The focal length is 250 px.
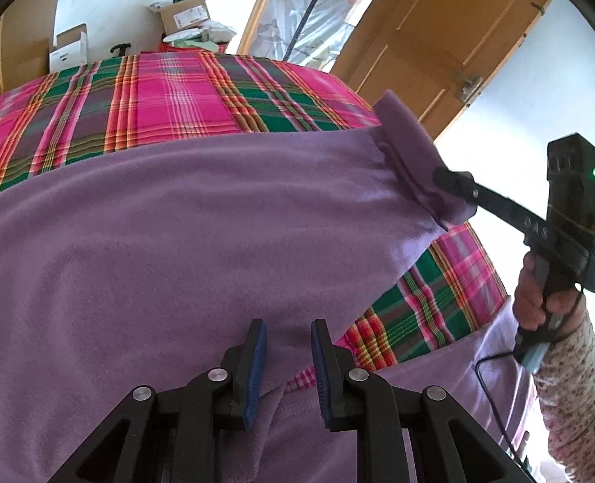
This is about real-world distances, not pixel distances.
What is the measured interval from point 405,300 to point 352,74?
1.803 m

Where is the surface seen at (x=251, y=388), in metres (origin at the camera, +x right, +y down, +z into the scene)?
(-0.015, 0.048, 0.071)

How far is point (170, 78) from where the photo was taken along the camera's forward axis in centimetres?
24.5

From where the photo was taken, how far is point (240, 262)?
5.44 inches

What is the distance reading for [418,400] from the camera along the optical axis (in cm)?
6.4

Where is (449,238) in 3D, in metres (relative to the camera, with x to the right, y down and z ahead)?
(0.191, -0.007, 0.276)

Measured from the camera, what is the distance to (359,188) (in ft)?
0.716

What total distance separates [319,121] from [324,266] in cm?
22.4

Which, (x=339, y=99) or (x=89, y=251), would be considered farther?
(x=339, y=99)

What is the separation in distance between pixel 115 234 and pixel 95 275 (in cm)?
2.7

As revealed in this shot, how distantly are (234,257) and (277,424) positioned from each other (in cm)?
9.3

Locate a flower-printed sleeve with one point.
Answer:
(576,392)

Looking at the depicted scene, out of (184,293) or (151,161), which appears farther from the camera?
(151,161)

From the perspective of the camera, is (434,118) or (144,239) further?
(434,118)

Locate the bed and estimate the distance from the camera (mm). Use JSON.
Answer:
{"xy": [194, 89], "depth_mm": 245}

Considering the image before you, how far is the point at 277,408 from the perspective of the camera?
10.7 cm

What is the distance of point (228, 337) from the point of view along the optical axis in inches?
4.49

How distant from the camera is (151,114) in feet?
0.639

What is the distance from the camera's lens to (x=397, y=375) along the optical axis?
0.142 m

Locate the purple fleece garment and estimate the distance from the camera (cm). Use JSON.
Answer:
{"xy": [177, 234], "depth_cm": 13.2}
